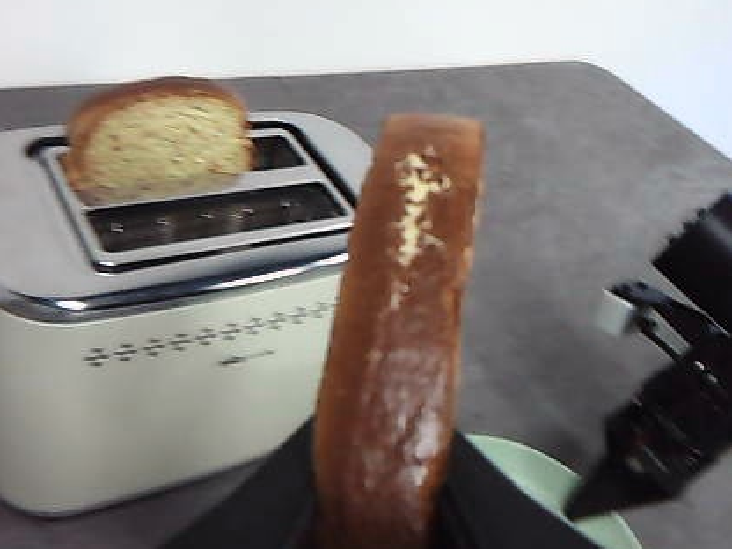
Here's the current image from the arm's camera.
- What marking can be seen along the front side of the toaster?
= A row of small, dark, repeated marks runs along the side of the toaster.
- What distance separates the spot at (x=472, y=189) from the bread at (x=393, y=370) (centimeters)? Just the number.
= 2.8
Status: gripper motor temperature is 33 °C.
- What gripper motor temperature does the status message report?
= The reported gripper motor temperature is 33 °C.
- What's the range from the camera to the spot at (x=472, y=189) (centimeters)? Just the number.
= 10.7
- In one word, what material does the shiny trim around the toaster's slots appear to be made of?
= Metal
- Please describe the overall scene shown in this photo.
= A gripper holds a slice of bread upright in front of a pale toaster, which has another slice resting in one of its two slots. The toaster stands on a grey surface, with a light green dish partly visible below and a black robotic gripper at the right. The background behind the surface is plain and white.
